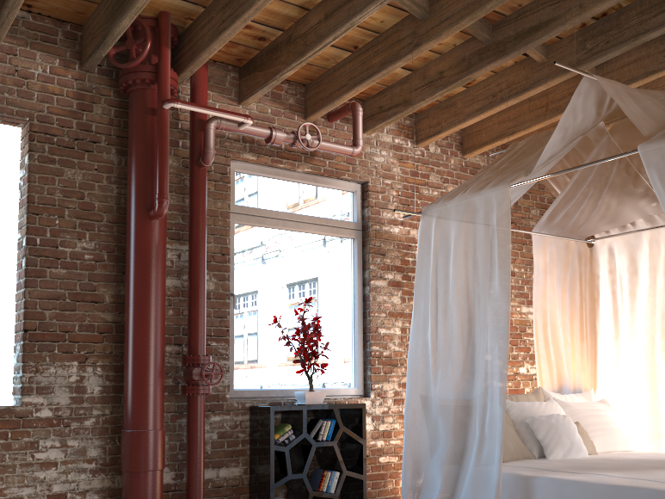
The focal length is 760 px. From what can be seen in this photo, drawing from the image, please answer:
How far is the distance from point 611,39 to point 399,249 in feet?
7.60

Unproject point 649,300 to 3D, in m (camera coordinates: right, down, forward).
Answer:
(2.31, 0.37, 5.47)

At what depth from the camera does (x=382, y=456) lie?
20.0ft

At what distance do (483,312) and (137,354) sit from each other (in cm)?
217

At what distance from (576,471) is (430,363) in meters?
1.06

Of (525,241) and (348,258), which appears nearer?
(348,258)

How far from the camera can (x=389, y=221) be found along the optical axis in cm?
651

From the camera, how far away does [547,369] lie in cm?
552

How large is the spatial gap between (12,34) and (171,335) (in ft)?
7.09

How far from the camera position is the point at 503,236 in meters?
4.32

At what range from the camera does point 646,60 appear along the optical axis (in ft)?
18.6

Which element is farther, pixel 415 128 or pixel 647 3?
pixel 415 128

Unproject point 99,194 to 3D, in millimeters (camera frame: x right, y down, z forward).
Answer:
(-1541, -362, 5088)

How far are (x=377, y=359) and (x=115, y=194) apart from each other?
8.11 feet

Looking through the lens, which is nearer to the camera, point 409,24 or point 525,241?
point 409,24

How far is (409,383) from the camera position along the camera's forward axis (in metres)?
4.72

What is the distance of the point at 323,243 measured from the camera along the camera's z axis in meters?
6.19

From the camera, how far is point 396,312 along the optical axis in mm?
6408

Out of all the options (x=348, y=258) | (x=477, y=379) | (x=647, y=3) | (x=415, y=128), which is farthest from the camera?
(x=415, y=128)

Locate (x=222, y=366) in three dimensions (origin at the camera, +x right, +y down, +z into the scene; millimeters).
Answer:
(-786, 842, 5399)

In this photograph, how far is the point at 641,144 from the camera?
367 centimetres

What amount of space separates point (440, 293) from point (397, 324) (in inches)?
71.0

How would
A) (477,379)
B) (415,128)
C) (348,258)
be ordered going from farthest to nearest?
(415,128) > (348,258) > (477,379)
